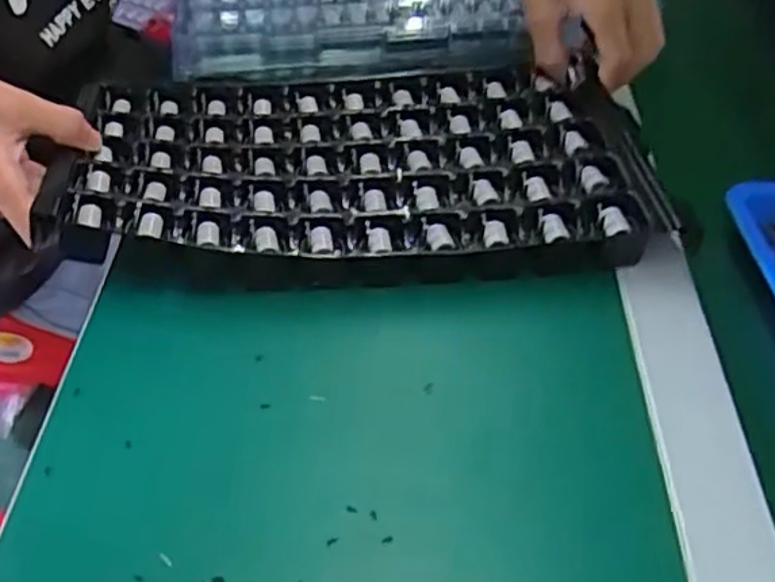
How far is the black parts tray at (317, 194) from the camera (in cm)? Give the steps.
Edge pixels: (36, 198), (654, 172)
Real span: about 39.5 cm
Apparent span = sqrt((654 - 36)^2 + (198 - 172)^2) = 619 px
Focal length: about 840 px
Depth = focal length * real span / apparent span = 840 * 39.5 / 619 = 53.6 cm
